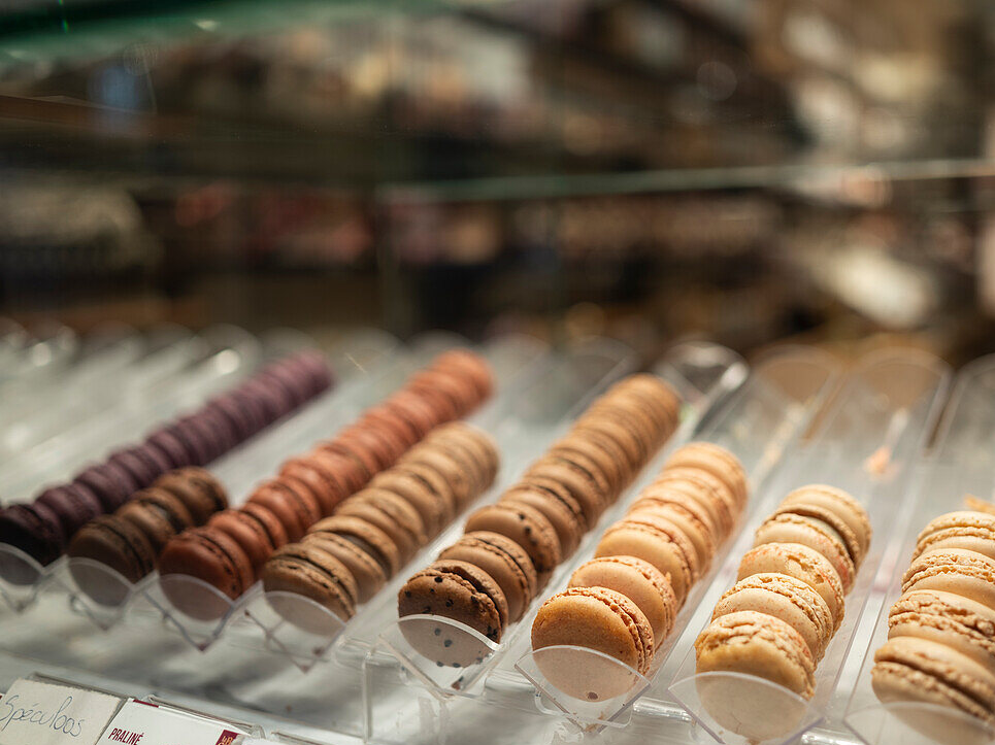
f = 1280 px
### Determine the physical width of the plastic display holder at <854, 465>. In mm, please.
Around 67 millimetres

### Ignore everything else; how wide is the macaron shell at <592, 633> (mm)?
Around 46 millimetres

### In the real world, how wide is the dark brown macaron at <456, 597> (mm)?
Around 42 millimetres

### Compute the depth of the macaron at <956, 628> in camera coordinates. In mm, please.
Around 453 millimetres

### How far away from the viewer does the row of macaron at <324, 483> sit (mm)?
Around 620 millimetres

